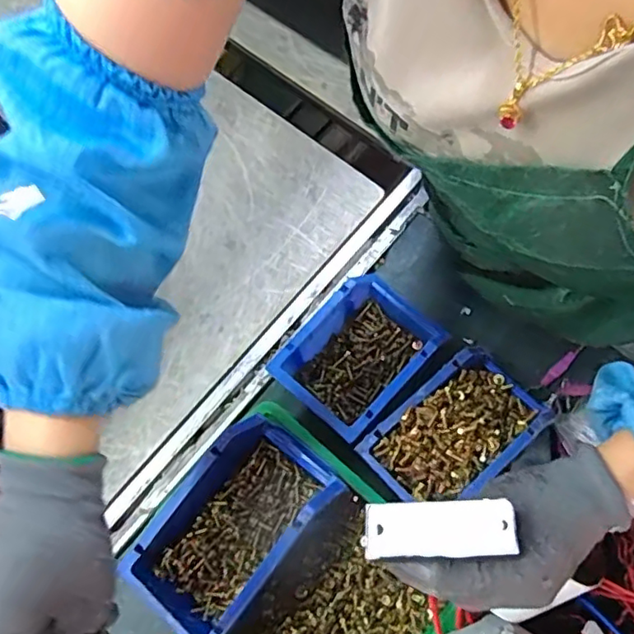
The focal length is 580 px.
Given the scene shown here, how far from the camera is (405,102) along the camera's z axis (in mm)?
271

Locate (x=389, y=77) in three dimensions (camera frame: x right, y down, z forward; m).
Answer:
(0.034, -0.107, 0.268)

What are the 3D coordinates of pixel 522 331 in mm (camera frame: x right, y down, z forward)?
(216, 15, 590)

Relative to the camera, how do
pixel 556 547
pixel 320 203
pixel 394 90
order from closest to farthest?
1. pixel 394 90
2. pixel 556 547
3. pixel 320 203

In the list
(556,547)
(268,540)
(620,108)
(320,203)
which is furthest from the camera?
(320,203)

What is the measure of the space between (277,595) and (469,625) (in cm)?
16.2

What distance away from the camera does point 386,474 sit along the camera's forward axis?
488 millimetres

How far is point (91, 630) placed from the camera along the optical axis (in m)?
0.305

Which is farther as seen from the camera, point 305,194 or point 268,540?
point 305,194

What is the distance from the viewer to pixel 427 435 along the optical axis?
0.486 metres

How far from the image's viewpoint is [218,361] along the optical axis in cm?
62.9

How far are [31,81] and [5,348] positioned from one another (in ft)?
0.417

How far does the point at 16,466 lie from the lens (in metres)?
0.320

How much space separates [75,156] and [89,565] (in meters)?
0.208

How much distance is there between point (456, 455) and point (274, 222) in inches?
13.73

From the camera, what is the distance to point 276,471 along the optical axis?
48.5 cm

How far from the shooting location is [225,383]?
0.618 m

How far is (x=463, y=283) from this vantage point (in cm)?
61.4

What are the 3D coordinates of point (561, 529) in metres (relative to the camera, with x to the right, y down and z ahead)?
(0.139, 0.121, 0.310)

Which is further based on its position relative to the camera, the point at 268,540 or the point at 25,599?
the point at 268,540

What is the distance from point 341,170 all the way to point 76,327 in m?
0.465

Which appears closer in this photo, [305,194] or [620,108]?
[620,108]

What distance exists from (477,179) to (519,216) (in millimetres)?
27
